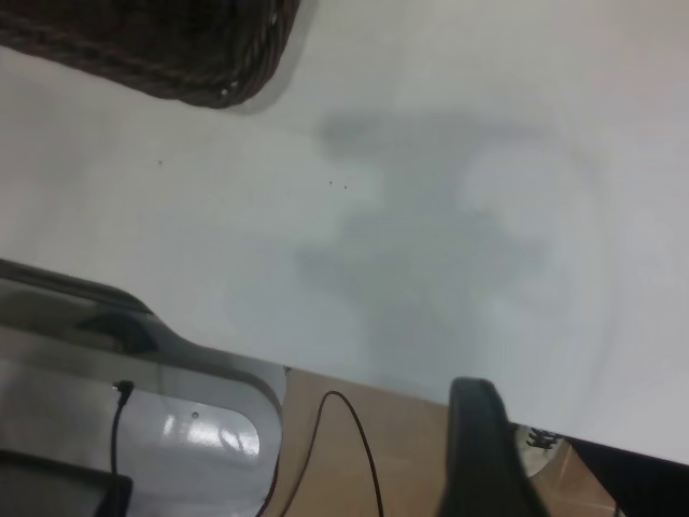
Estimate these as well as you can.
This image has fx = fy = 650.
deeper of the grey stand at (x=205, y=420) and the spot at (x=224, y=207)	grey stand at (x=205, y=420)
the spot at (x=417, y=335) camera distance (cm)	44.4
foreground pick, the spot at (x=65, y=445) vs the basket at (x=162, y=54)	basket at (x=162, y=54)
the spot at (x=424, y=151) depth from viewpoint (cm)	42.2
